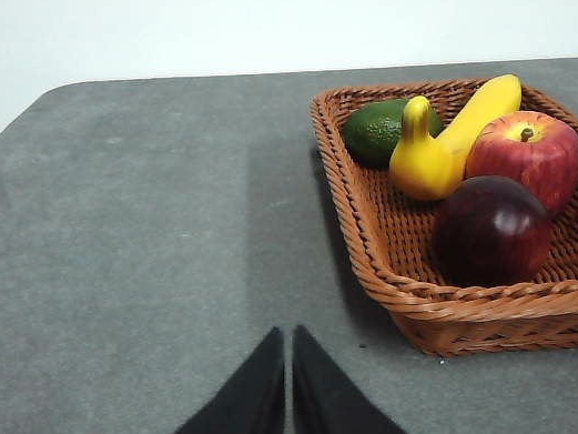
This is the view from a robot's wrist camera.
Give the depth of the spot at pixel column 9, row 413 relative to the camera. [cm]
24.7 centimetres from the camera.
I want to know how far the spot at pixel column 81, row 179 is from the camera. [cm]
Close to 45.4 centimetres.
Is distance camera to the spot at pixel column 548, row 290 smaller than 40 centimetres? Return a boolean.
True
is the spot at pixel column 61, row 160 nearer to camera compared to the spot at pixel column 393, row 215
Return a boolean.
False
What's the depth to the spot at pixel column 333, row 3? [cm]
The spot at pixel column 333, row 3 sits about 67.2 centimetres away.
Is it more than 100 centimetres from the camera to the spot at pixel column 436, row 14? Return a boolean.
False
